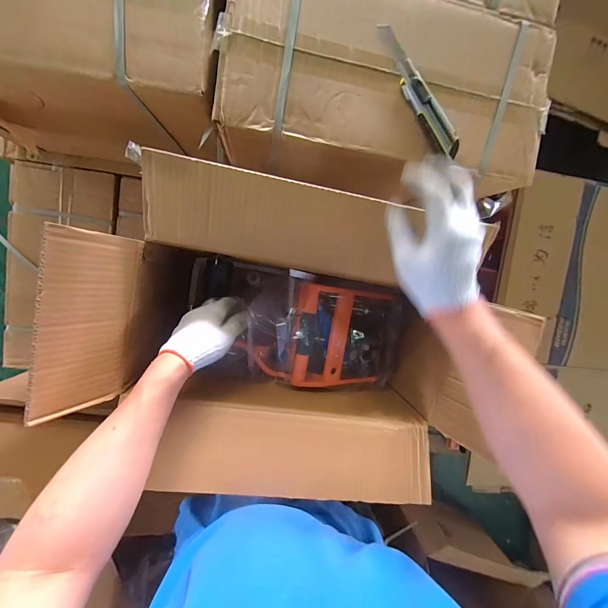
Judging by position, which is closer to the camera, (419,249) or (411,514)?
(419,249)

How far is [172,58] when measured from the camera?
40.9 cm

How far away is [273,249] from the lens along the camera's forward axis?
1.455 ft

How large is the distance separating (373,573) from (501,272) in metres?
0.940

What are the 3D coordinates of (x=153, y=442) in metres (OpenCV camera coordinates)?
(-0.189, 0.173, 0.373)

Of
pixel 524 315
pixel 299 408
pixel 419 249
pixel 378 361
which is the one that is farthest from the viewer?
pixel 378 361

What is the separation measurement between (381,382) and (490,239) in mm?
348

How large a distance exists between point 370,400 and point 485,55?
600 mm

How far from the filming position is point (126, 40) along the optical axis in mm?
403

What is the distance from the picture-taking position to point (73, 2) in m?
0.393

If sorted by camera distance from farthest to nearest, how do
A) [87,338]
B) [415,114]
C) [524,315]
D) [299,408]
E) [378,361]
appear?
[378,361], [299,408], [415,114], [524,315], [87,338]

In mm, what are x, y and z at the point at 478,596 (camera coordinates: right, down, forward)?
(555, 931, 948)

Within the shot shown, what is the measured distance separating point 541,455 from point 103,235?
52.5 cm

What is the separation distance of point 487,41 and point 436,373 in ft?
1.740

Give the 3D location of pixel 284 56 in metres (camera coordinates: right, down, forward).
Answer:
(-0.028, -0.354, 0.427)

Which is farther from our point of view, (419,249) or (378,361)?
(378,361)

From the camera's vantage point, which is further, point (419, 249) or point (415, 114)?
point (415, 114)

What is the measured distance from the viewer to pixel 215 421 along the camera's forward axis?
0.489 meters

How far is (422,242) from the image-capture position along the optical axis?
0.318 m

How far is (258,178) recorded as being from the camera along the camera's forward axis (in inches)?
15.50

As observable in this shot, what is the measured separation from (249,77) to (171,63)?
0.106 m

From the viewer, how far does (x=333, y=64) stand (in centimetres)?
44.4

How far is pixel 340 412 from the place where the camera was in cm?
52.9
